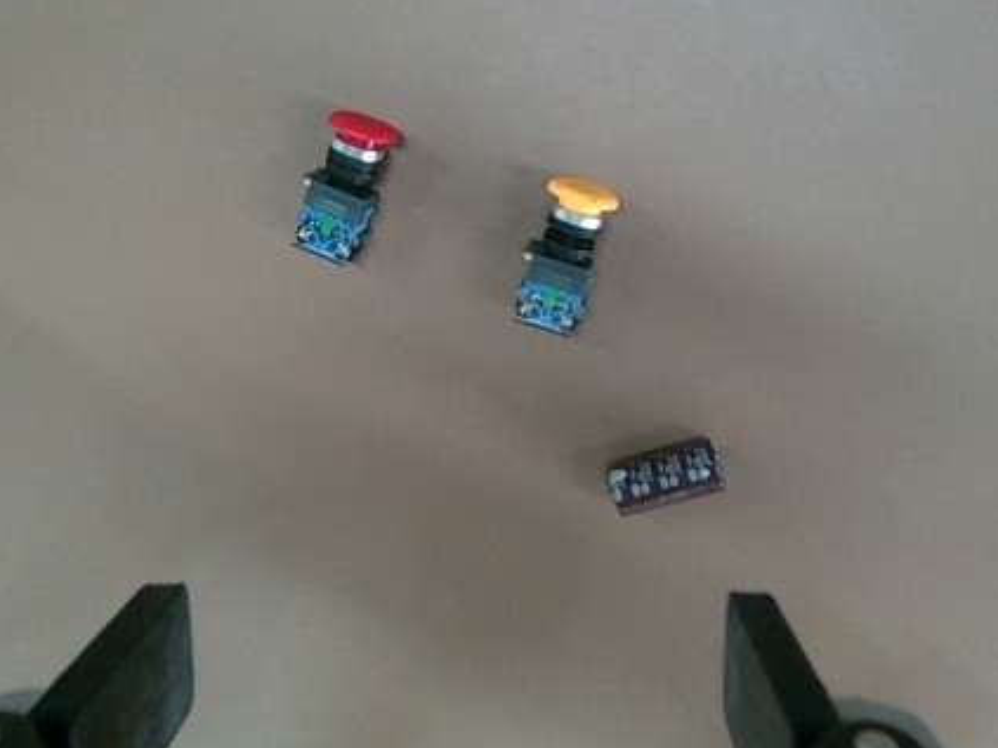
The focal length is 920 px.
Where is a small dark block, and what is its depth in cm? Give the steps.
Pixel: (675, 473)
Opposite edges: (608, 490), (718, 461)
Size in the image = sqrt((718 - 608)^2 + (490 - 461)^2) = 114 px
Real size: about 6.3 cm
Distance = focal length * real size / size in the image = 920 * 6.3 / 114 = 50.8 cm
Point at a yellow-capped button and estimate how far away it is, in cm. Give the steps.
Pixel: (581, 197)
Opposite edges: (549, 189), (620, 207)
Size in the image = sqrt((620 - 549)^2 + (207 - 189)^2) = 73 px
Real size: about 3.8 cm
Distance = focal length * real size / size in the image = 920 * 3.8 / 73 = 47.9 cm
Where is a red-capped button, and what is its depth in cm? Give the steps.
Pixel: (362, 130)
Opposite edges: (328, 119), (397, 143)
Size in the image = sqrt((397 - 328)^2 + (143 - 119)^2) = 73 px
Real size: about 3.8 cm
Distance = focal length * real size / size in the image = 920 * 3.8 / 73 = 47.9 cm
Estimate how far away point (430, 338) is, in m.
0.531
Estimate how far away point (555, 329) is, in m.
0.493
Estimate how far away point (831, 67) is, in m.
0.471
